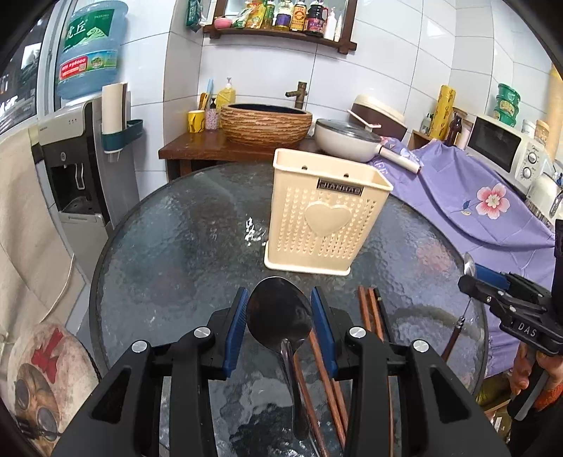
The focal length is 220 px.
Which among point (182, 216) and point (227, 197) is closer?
point (182, 216)

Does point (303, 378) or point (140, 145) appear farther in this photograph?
point (140, 145)

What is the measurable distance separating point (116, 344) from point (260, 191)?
0.425m

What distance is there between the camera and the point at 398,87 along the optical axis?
89.1cm

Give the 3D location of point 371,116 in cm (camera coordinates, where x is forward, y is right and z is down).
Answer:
(82.3, 41.8, -55.3)

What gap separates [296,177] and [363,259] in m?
0.214

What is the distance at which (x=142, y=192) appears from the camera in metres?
0.843

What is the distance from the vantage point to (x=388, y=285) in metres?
0.318

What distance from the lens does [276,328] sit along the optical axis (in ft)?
0.372

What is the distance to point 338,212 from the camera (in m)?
0.247

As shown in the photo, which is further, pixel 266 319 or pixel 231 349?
pixel 266 319

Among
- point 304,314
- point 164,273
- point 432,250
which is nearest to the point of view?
point 304,314

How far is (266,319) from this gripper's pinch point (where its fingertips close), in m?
0.021

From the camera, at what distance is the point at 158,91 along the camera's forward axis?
1.890 feet

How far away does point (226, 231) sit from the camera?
367mm

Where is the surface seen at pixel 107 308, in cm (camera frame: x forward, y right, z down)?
(20.7, -23.3, 9.7)

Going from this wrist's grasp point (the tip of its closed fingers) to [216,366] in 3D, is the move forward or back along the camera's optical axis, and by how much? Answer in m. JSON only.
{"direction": "back", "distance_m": 0.067}

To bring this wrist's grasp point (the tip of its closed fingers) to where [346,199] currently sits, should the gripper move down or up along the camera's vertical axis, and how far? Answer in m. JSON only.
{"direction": "up", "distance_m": 0.078}

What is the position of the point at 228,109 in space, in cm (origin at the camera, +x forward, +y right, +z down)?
(68.4, -19.4, -46.9)

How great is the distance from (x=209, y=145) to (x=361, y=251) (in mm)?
675

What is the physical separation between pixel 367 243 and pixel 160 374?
403 millimetres

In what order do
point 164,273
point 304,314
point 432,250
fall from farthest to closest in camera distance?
point 432,250, point 164,273, point 304,314

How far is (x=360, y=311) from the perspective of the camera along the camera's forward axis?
273 mm

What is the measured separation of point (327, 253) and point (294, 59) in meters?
1.075

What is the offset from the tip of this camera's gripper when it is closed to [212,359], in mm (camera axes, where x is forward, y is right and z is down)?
(-64, -25, 10)

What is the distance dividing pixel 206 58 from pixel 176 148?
1.998ft

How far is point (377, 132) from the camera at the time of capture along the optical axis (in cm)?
84.8
